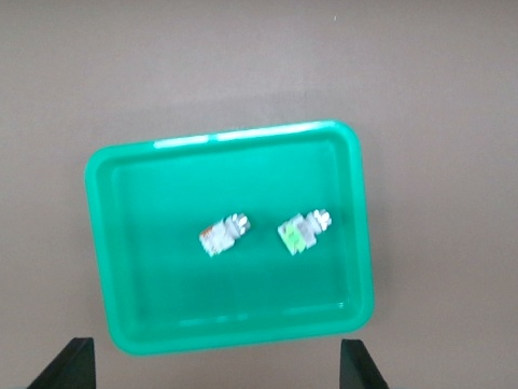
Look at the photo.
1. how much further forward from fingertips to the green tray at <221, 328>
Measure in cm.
35.9 centimeters along the approach axis.
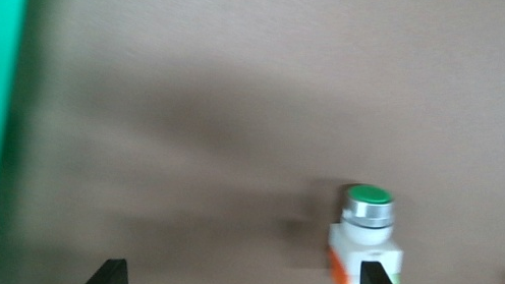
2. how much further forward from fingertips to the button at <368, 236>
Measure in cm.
6.1 centimeters along the approach axis.
